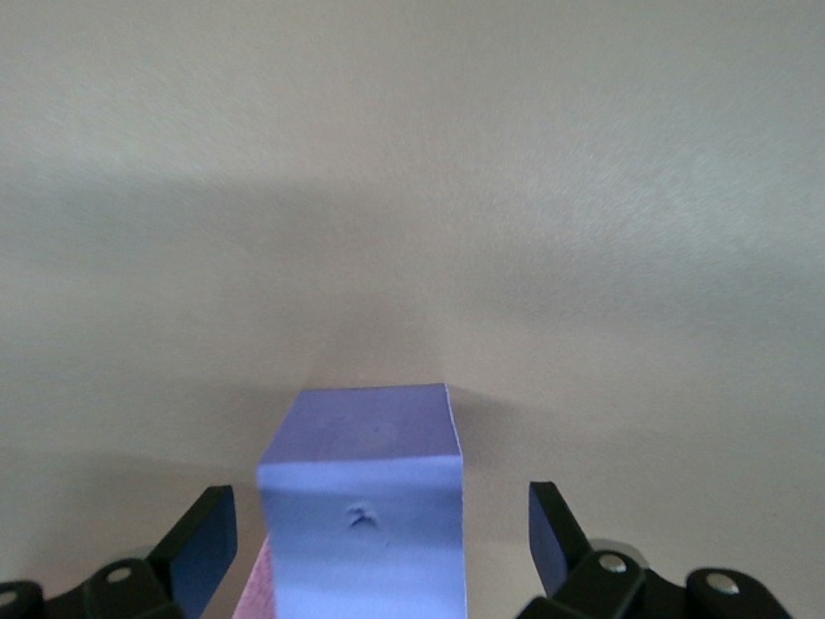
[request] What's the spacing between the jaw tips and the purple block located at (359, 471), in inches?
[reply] 1.0 in
